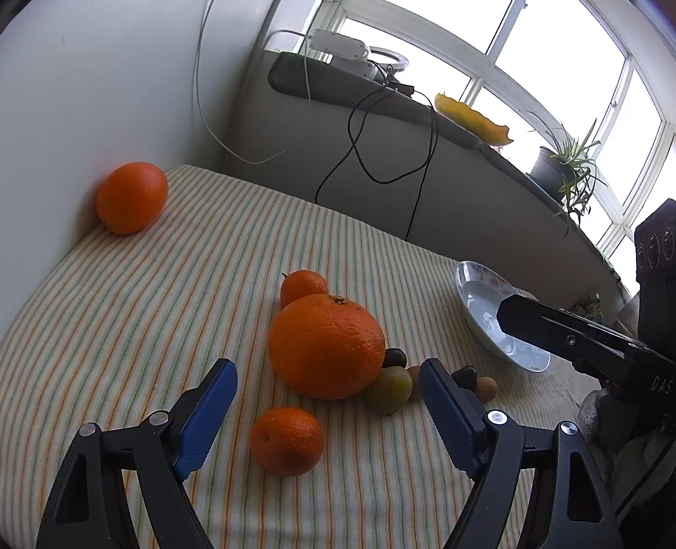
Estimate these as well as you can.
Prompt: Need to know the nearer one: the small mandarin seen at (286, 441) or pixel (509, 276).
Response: The small mandarin seen at (286, 441).

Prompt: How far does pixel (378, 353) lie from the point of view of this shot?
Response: 15.8 cm.

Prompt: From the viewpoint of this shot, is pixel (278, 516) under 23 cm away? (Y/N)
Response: Y.

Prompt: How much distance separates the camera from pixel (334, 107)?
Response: 43.9 cm.

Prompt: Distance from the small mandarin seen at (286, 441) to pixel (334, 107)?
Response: 50.4 cm.

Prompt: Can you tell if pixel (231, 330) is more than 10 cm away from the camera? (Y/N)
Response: Y.

